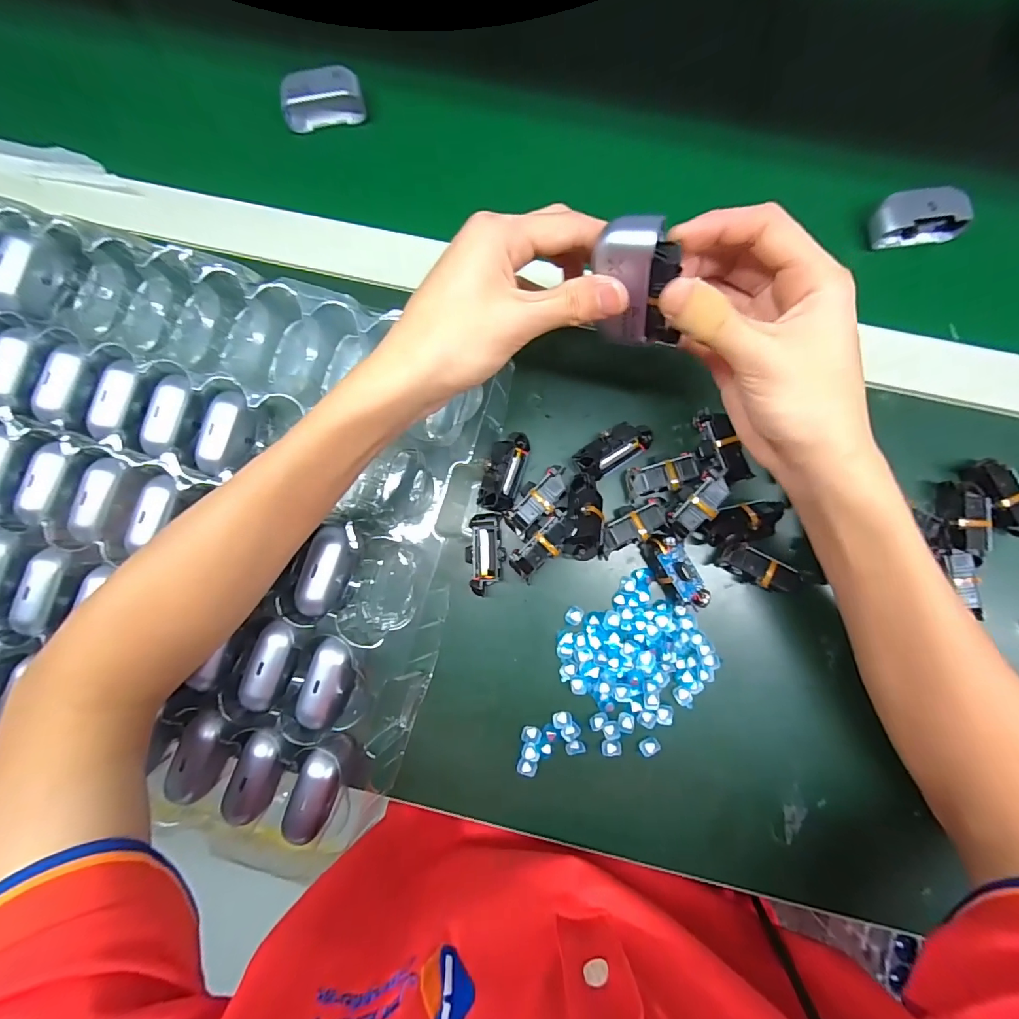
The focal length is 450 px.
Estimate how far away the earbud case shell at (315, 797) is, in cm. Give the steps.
Endpoints: (331, 752), (294, 845)
True size ≈ 6.2 cm
Apparent size = √((331 − 294)² + (845 − 752)²) = 100 px
Distance from the camera = focal length × true size / apparent size = 450 × 6.2 / 100 = 27.9 cm
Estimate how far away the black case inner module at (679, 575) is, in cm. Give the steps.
Endpoints: (654, 534), (693, 607)
True size ≈ 5.5 cm
Apparent size = √((693 − 654)² + (607 − 534)²) = 83 px
Distance from the camera = focal length × true size / apparent size = 450 × 5.5 / 83 = 29.8 cm
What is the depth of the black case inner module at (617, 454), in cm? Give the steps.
Endpoints: (578, 470), (648, 427)
True size ≈ 5.6 cm
Apparent size = √((648 − 578)² + (470 − 427)²) = 82 px
Distance from the camera = focal length × true size / apparent size = 450 × 5.6 / 82 = 30.7 cm
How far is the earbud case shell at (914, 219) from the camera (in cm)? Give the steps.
Endpoints: (867, 225), (974, 212)
True size ≈ 7.5 cm
Apparent size = √((974 − 867)² + (225 − 212)²) = 108 px
Distance from the camera = focal length × true size / apparent size = 450 × 7.5 / 108 = 31.2 cm
